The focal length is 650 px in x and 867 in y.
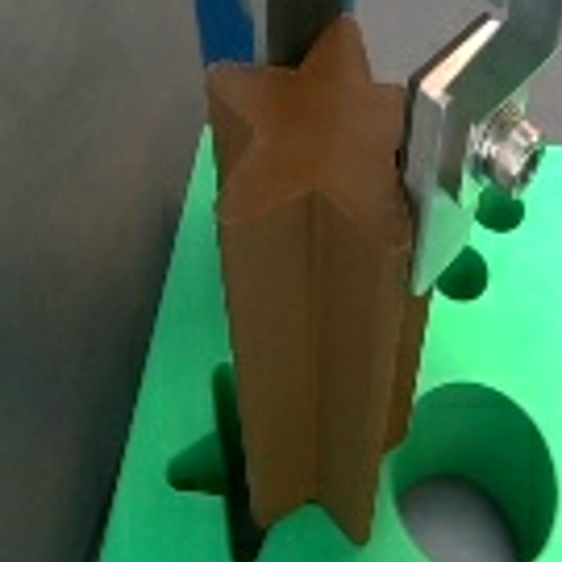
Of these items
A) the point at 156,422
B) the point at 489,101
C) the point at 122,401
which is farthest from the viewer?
the point at 122,401

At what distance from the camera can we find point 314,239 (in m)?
0.133

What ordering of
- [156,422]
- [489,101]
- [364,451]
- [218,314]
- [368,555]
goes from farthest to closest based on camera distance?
[218,314]
[156,422]
[368,555]
[364,451]
[489,101]

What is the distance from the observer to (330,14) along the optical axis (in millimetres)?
152

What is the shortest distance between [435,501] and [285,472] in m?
0.091

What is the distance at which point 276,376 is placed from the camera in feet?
0.505

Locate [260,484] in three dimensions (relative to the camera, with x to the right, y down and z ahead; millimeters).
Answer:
(-5, 42, 176)

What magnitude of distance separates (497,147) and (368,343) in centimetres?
4.2

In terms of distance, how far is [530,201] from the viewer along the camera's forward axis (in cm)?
25.7

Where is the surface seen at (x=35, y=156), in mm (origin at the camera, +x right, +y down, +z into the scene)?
(-98, -37, 268)

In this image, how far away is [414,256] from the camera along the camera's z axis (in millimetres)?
123

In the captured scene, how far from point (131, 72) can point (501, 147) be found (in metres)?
0.235

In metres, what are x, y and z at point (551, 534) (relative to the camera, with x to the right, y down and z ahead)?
(0.082, 0.058, 0.191)

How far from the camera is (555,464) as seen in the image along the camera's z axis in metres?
0.201

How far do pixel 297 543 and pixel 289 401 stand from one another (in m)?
0.051

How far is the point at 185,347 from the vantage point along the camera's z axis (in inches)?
9.21

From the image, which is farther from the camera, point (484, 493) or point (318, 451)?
point (484, 493)

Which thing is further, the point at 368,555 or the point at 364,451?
the point at 368,555

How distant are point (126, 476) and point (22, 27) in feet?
0.502

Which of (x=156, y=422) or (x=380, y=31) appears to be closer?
(x=156, y=422)

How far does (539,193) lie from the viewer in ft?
0.850

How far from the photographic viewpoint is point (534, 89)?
368 mm

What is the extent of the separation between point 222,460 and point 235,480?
23mm
